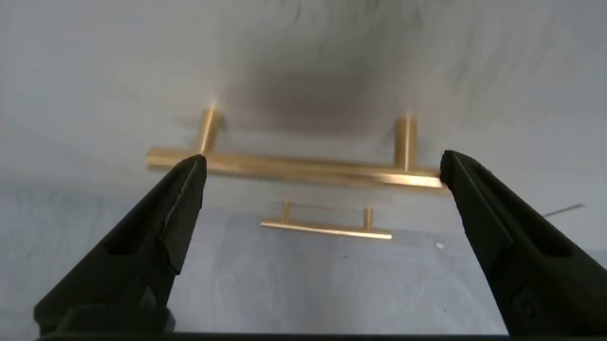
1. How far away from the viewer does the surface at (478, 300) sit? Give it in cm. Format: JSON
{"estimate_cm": 49}
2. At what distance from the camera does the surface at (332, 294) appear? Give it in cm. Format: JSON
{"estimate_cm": 52}
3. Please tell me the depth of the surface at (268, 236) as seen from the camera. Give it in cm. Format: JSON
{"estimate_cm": 57}
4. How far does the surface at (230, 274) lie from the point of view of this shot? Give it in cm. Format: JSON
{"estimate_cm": 55}
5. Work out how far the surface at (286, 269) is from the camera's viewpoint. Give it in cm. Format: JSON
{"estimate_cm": 54}
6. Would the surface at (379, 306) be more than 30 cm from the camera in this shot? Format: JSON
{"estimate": true}
